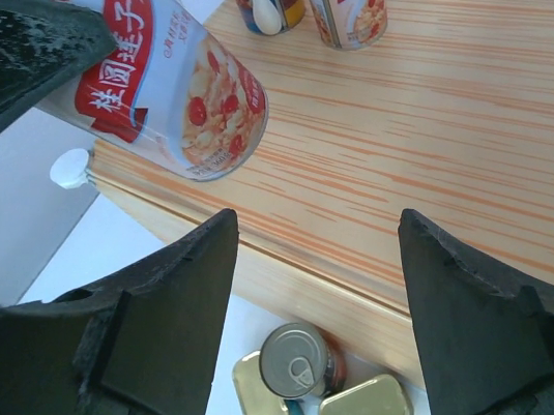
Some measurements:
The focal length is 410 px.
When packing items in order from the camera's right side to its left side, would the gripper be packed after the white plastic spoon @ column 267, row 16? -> no
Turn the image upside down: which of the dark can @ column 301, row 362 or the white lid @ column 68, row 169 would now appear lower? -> the white lid
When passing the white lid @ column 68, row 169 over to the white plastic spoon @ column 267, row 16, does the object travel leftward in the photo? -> no
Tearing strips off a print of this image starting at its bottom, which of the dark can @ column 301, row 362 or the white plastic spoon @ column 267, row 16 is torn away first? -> the dark can
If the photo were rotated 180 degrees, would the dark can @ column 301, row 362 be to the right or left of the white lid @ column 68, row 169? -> left
